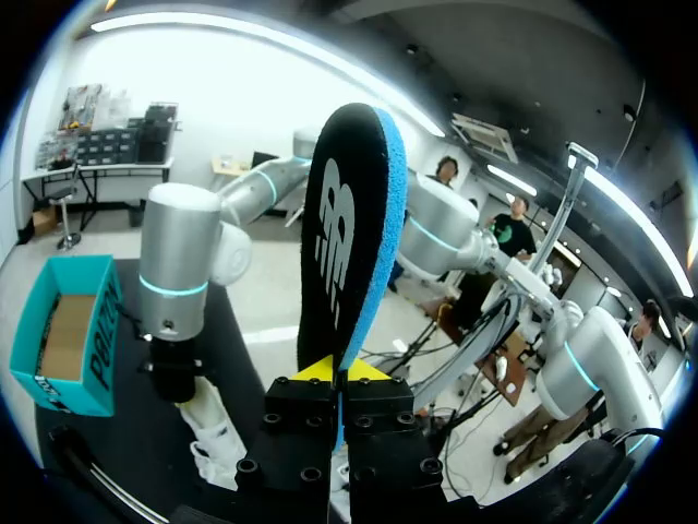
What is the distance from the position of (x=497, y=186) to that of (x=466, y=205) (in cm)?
568.6

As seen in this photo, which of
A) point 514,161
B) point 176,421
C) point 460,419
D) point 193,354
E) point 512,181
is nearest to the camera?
point 193,354

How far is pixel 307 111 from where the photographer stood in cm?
255.5

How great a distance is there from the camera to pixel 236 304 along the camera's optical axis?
1699mm

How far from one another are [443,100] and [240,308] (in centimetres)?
416.4

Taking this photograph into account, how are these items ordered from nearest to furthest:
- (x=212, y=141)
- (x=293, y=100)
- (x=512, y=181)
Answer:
(x=212, y=141) → (x=293, y=100) → (x=512, y=181)

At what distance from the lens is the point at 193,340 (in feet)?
0.897

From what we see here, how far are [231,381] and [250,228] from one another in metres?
2.688

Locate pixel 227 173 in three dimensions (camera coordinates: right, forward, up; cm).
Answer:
(-124.8, 204.2, 99.6)

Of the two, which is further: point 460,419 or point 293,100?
point 293,100

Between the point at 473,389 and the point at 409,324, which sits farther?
the point at 409,324

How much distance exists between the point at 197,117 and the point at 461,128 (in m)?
3.885

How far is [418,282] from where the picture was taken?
3.424 meters

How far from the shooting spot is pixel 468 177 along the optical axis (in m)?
4.606

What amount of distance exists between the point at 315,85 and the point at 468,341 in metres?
3.277

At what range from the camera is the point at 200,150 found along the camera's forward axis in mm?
2103

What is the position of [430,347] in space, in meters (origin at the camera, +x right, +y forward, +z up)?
(0.851, 2.138, -0.808)

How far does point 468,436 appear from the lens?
1.290 metres

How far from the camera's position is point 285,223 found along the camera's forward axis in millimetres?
3397

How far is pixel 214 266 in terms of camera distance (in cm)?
26.8

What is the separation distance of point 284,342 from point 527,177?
4720mm

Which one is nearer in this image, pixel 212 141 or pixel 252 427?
pixel 252 427

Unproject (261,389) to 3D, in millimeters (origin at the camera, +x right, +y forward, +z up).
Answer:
(-213, 491, -302)
